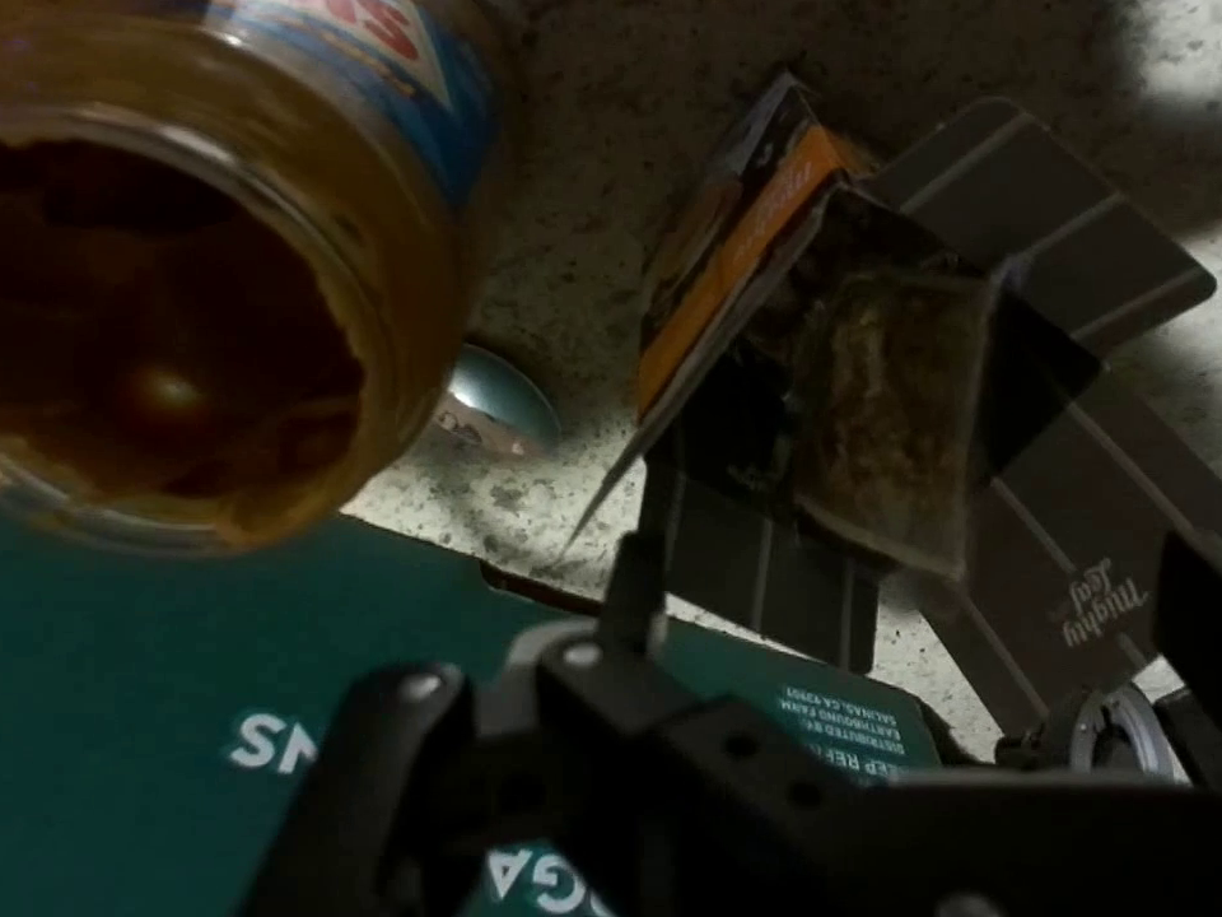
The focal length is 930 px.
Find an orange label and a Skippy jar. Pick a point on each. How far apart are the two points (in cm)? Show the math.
Orange label: at (819, 157), depth ≈ 22.0 cm
Skippy jar: at (213, 167), depth ≈ 14.2 cm
Difference across the image ≈ 10.2 cm
Depth difference = 22.0 - 14.2 = 7.8 cm
Straight-line distance = √(difference across the image² + depth difference²) = √(10.2² + 7.8²) = 12.8 cm
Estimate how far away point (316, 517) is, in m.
0.179
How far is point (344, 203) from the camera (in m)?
0.159
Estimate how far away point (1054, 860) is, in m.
0.085
